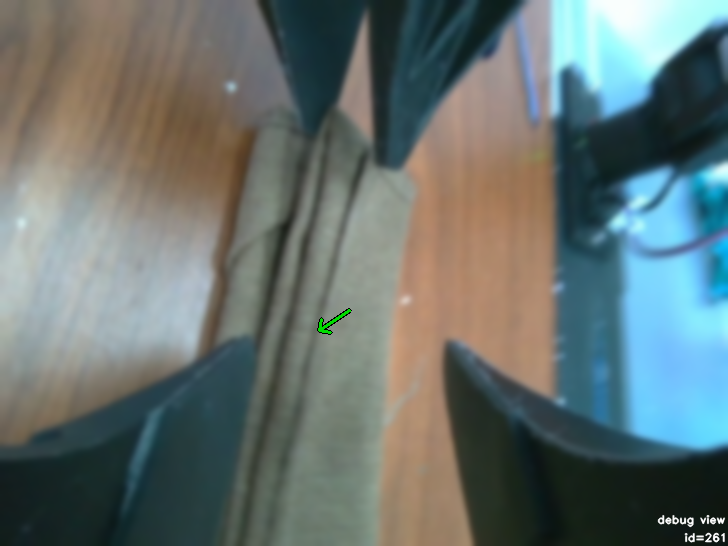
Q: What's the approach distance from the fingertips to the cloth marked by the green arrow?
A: 24 millimeters
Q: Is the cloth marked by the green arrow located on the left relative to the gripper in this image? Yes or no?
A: Yes
